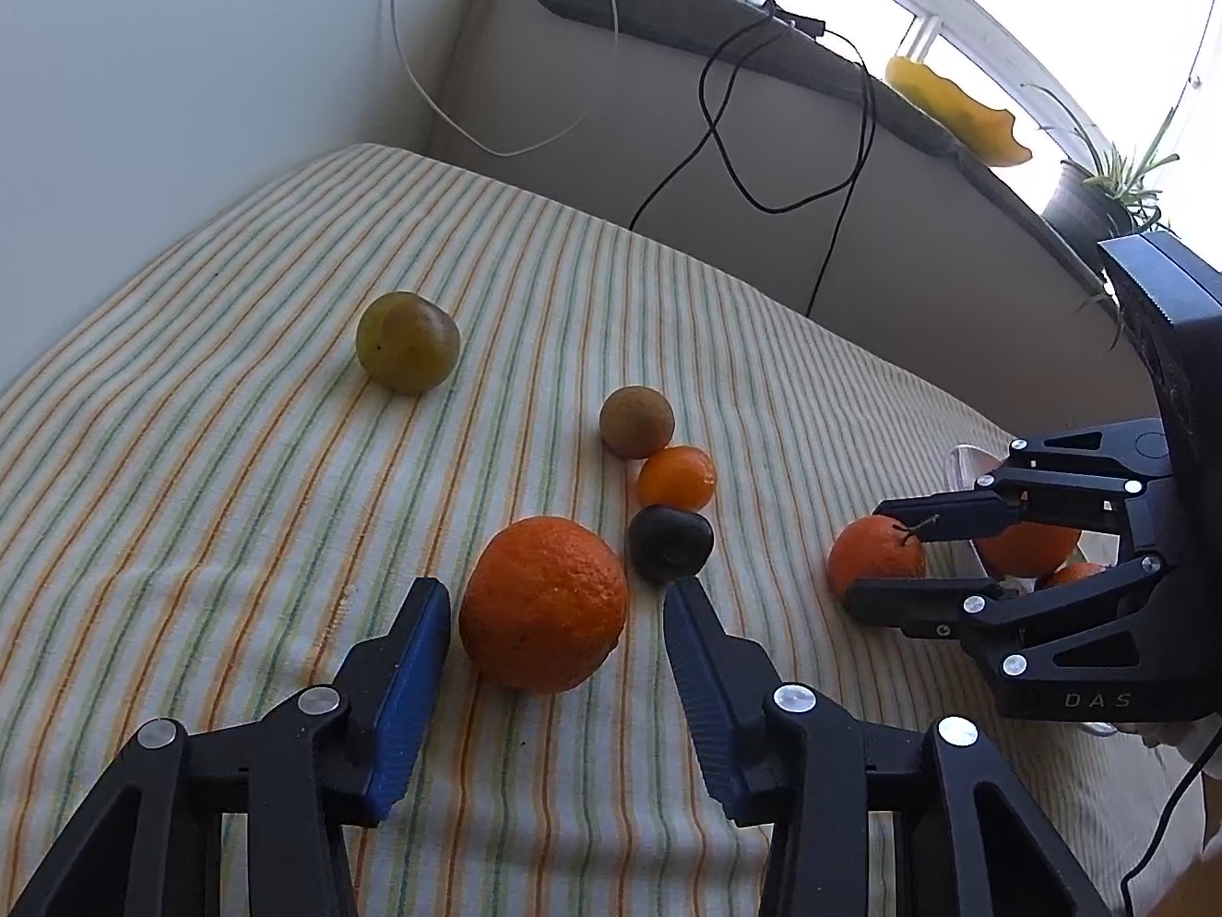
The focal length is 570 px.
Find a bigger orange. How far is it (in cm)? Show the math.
Position in the image: (541, 616)
Opposite edges: (471, 574), (618, 638)
Apparent size = sqrt((618 - 471)^2 + (638 - 574)^2) = 160 px
True size ≈ 3.2 cm
Depth = focal length * true size / apparent size = 570 * 3.2 / 160 = 11.4 cm
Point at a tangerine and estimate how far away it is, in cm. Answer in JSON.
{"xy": [680, 475], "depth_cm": 17.5}
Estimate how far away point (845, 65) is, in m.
0.376
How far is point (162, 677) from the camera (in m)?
0.092
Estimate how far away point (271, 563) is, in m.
0.122
